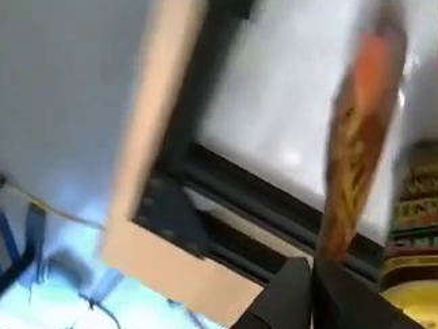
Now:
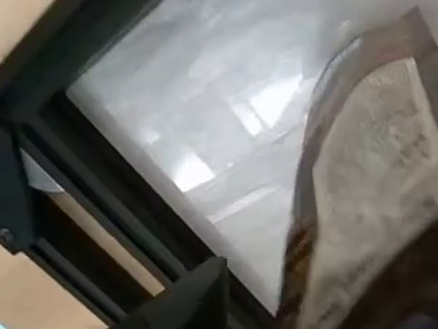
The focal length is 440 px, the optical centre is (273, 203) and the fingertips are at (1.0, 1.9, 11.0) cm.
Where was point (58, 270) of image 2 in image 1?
[231, 261]
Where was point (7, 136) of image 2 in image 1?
[174, 181]
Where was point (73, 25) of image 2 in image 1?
[187, 100]
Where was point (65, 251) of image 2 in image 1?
[232, 247]
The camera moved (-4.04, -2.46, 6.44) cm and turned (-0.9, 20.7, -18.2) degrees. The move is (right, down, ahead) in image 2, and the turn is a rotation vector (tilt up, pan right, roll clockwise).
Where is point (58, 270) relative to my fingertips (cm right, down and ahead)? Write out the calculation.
In image 1: (231, 261)
Lens distortion: small
With the camera's turn undone = (231, 261) rotated by (0.9, -20.7, 18.2) degrees = (42, 215)
Disparity in y = 215 − 270 = -55 px
Pixels from centre = 215 − 203 = 12 px
Depth = (focal length × move down − pixels from centre × move ahead) ÷ disparity = (440 × (-2.46) − 12 × 6.44) ÷ (-55) = (-1082.4 − 77.28) ÷ (-55) = -1159.68 ÷ (-55) = 21.1 cm
Right of the camera = (x − centre x) × depth ÷ focal length = (58 − 273) × 21.1 ÷ 440 = -10.3 cm
Down from the camera = (y − centre y) × depth ÷ focal length = (270 − 203) × 21.1 ÷ 440 = 3.2 cm
From the fingertips = (right, down, depth) − fingertips = (-10.3, 3.2, 21.1) − (1.0, 1.9, 11.0) = (-11.3, 1.3, 10.1) cm
Is that point where the fingertips would close? no
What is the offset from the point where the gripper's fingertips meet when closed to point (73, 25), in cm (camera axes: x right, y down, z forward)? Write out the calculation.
In image 1: (187, 100)
Lens distortion: small
With the camera's turn undone = (187, 100) rotated by (0.9, -20.7, 18.2) degrees = (49, 26)
Disparity in x = 49 − 73 = -24 px
Pixels from centre = 49 − 273 = -224 px
Depth = (focal length × move right − pixels from centre × move ahead) ÷ disparity = (440 × (-4.04) − (-224) × 6.44) ÷ (-24) = (-1777.6 − (-1442.56)) ÷ (-24) = -335.04 ÷ (-24) = 14.0 cm
Right of the camera = (x − centre x) × depth ÷ focal length = (73 − 273) × 14.0 ÷ 440 = -6.4 cm
Down from the camera = (y − centre y) × depth ÷ focal length = (25 − 203) × 14.0 ÷ 440 = -5.7 cm
From the fingertips = (right, down, depth) − fingertips = (-6.4, -5.7, 14.0) − (1.0, 1.9, 11.0) = (-7.4, -7.6, 3.0) cm
Is that point where the fingertips would close? no
